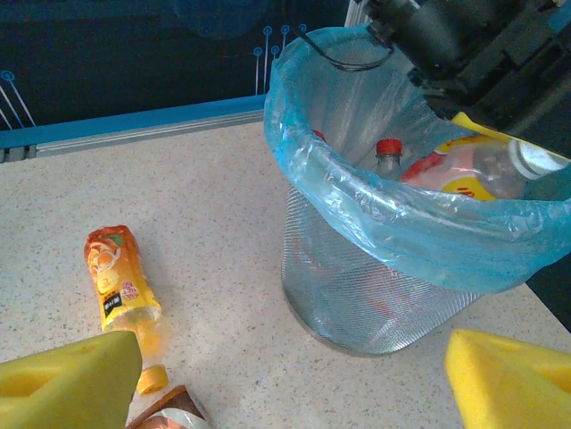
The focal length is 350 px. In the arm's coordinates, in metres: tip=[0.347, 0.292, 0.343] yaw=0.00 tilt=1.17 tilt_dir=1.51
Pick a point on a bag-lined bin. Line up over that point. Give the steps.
Bag-lined bin: pixel (401, 223)
Spot straight below the gripper: below the image
Error right in the image ≈ 0.074 m
Error up in the image ≈ 0.096 m
Image right, in the arm's axes = (cos(yaw), sin(yaw)) = (cos(0.00), sin(0.00)) = (1.000, 0.000)
Image up, in the arm's axes = (-sin(yaw), cos(yaw)) = (0.000, 1.000)
Move = error right * image right + error up * image up = 0.074 * (1.000, 0.000) + 0.096 * (0.000, 1.000) = (0.074, 0.096) m
New position = tip + move = (0.347, 0.292) + (0.074, 0.096) = (0.421, 0.388) m
Length of the move = sqrt(0.074^2 + 0.096^2) = 0.121 m
Already lined up (within 0.02 m)? 0.121 >= 0.02, so no
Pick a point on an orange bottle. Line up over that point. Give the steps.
Orange bottle: pixel (116, 273)
Spot straight below the gripper: below the image
Error right in the image ≈ -0.161 m
Error up in the image ≈ 0.173 m
Image right, in the arm's axes = (cos(yaw), sin(yaw)) = (cos(0.00), sin(0.00)) = (1.000, 0.000)
Image up, in the arm's axes = (-sin(yaw), cos(yaw)) = (0.000, 1.000)
Move = error right * image right + error up * image up = -0.161 * (1.000, 0.000) + 0.173 * (0.000, 1.000) = (-0.161, 0.173) m
New position = tip + move = (0.347, 0.292) + (-0.161, 0.173) = (0.186, 0.465) m
Length of the move = sqrt((-0.161)^2 + 0.173^2) = 0.236 m
Already lined up (within 0.02 m)? 0.236 >= 0.02, so no
